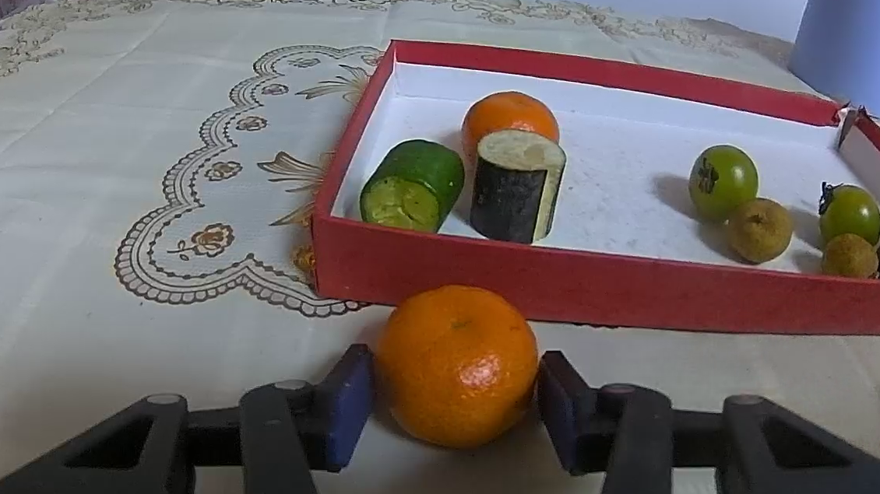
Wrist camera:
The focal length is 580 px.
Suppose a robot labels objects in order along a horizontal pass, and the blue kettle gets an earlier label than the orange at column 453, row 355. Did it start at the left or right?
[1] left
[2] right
2

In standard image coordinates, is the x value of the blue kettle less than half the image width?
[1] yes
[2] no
2

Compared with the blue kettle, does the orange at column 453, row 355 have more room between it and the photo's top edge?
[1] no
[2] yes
2

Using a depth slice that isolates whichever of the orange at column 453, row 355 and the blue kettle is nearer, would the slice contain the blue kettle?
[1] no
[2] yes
1

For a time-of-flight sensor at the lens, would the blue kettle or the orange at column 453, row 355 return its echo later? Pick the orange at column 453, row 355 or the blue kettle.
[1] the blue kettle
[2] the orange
1

